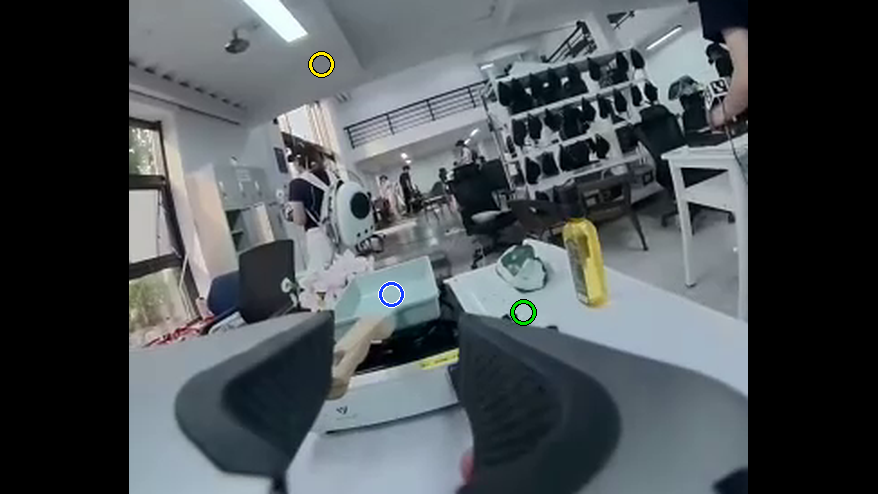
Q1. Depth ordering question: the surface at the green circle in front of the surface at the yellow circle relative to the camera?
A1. Yes

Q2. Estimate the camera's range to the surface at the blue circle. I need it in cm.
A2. About 50 cm

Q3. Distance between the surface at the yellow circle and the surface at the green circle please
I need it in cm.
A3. About 345 cm

